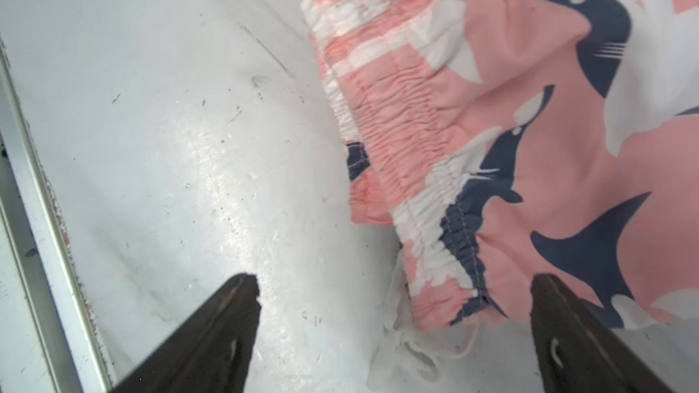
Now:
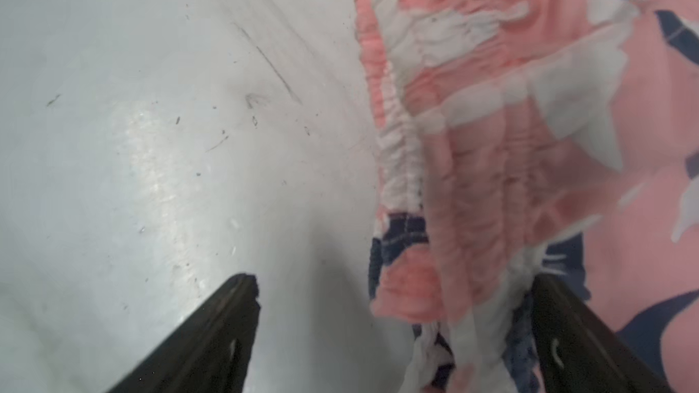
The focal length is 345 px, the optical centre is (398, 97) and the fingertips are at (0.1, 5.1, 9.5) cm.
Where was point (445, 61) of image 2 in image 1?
[350, 30]
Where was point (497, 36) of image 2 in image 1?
[389, 9]
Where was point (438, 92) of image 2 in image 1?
[345, 50]
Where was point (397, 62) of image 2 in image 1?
[317, 36]
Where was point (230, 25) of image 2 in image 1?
[234, 25]
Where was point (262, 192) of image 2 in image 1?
[271, 150]
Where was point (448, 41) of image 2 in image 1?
[350, 18]
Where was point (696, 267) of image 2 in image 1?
[639, 174]
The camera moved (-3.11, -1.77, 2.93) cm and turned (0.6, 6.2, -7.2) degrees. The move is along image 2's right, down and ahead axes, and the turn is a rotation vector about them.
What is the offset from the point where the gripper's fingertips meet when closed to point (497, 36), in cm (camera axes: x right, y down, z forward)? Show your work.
Same point in image 1: (389, 9)
Lens distortion: small
Corrected for the turn = (389, 9) rotated by (-0.6, -6.2, 7.2) degrees = (363, 9)
Disparity in x = 363 - 497 = -134 px
Pixels from centre = 363 - 398 = -35 px
Depth = (focal length * move right - pixels from centre * move ahead) / disparity = (345 * (-3.11) - (-35) * 2.93) / (-134) = (-1072.95 - (-102.55)) / (-134) = -970.4 / (-134) = 7.2 cm
Right of the camera = (x - centre x) * depth / focal length = (497 - 398) * 7.2 / 345 = 2.1 cm
Down from the camera = (y - centre y) * depth / focal length = (36 - 97) * 7.2 / 345 = -1.3 cm
From the fingertips = (right, down, depth) - fingertips = (2.1, -1.3, 7.2) - (0.1, 5.1, 9.5) = (2.0, -6.4, -2.3) cm
Would closing now pinch that exact spot? no
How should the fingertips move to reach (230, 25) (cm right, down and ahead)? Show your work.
Same point in image 1: (234, 25)
Lens distortion: small
Corrected for the turn = (234, 25) rotated by (-0.6, -6.2, 7.2) degrees = (197, 1)
Disparity in x = 197 - 230 = -33 px
Pixels from centre = 197 - 398 = -201 px
Depth = (focal length * move right - pixels from centre * move ahead) / disparity = (345 * (-3.11) - (-201) * 2.93) / (-33) = (-1072.95 - (-588.93)) / (-33) = -484.02 / (-33) = 14.7 cm
Right of the camera: about -7.1 cm
Down from the camera: about -2.8 cm
From the fingertips = (right, down, depth) - fingertips = (-7.1, -2.8, 14.7) - (0.1, 5.1, 9.5) = (-7.2, -7.9, 5.2) cm
Would closing now pinch that exact spot? no
